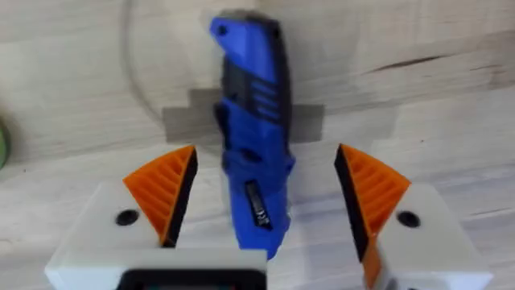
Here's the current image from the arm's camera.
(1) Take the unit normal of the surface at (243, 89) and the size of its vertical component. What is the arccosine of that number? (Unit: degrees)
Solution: 13
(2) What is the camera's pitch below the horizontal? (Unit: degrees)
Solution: 61
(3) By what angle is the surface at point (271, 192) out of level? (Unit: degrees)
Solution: 21
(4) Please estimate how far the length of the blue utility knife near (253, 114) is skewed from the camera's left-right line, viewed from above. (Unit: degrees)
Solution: 85
